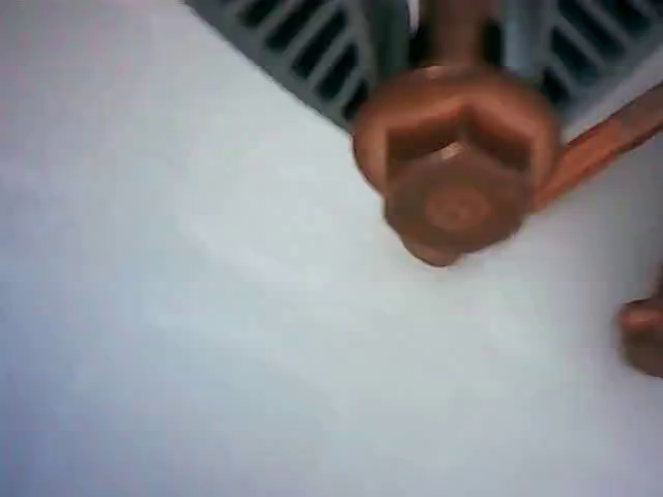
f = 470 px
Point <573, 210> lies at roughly 20 centimeters from the camera.
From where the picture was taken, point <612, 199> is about 20 centimeters away.
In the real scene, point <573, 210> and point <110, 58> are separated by 21 centimeters, point to point.
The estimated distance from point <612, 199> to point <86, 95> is 23 centimeters.
